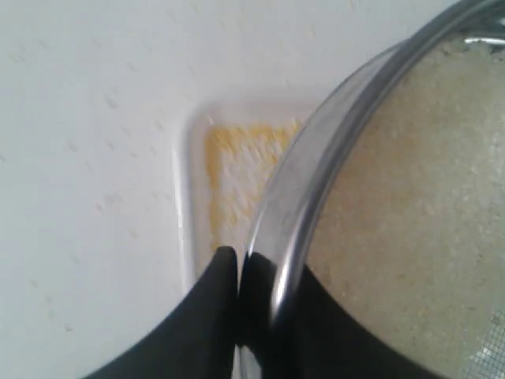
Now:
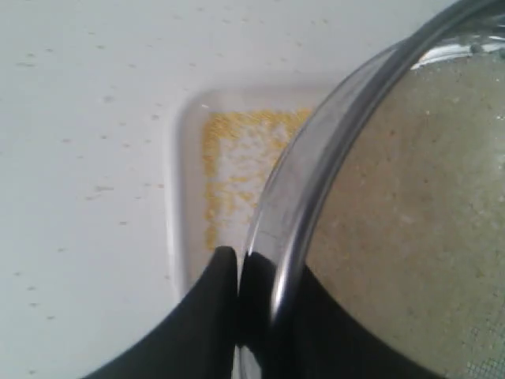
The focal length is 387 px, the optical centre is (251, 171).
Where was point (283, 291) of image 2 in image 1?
moved
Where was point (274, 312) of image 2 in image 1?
moved
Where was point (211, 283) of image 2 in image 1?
on the gripper
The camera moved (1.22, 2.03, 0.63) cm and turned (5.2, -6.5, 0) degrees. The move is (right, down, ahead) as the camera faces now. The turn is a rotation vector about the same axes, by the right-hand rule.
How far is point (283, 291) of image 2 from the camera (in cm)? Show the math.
Same point in image 1: it moved, so can't triangulate
Depth by eye ≈ 8.7 cm
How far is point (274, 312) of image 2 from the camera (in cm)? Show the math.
Same point in image 1: it moved, so can't triangulate
Depth by eye ≈ 8.6 cm
